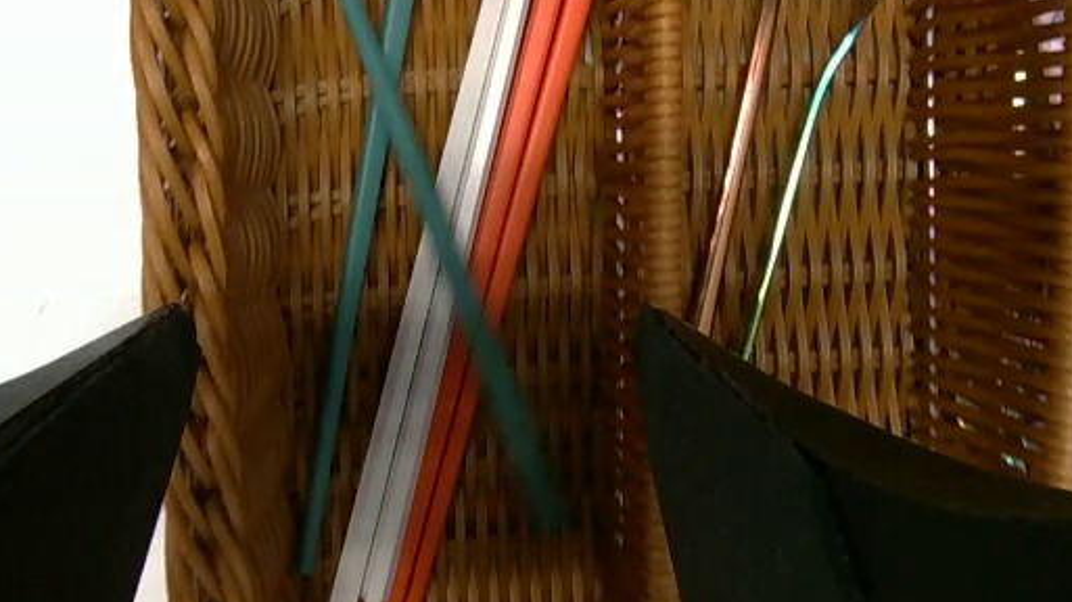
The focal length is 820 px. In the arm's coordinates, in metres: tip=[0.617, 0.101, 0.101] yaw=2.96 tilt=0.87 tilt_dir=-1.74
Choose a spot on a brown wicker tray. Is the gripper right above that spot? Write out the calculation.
Brown wicker tray: at (933, 306)
Where the gripper would land: (427, 293)
Error right in the picture ≈ 0.134 m
Error up in the picture ≈ -0.002 m
Picture right, in the arm's axes = (cos(yaw), sin(yaw)) = (cos(2.96), sin(2.96)) = (-0.984, 0.181)
Picture up, in the arm's axes = (-sin(yaw), cos(yaw)) = (-0.181, -0.984)
Move = error right * picture right + error up * picture up = 0.134 * (-0.984, 0.181) + (-0.002) * (-0.181, -0.984) = (-0.131, 0.026) m
Target = tip + move = (0.617, 0.101) + (-0.131, 0.026) = (0.486, 0.127) m
Length of the move = sqrt((-0.131)^2 + 0.026^2) = 0.134 m
Lined up (within 0.02 m)? 0.134 >= 0.02, so no
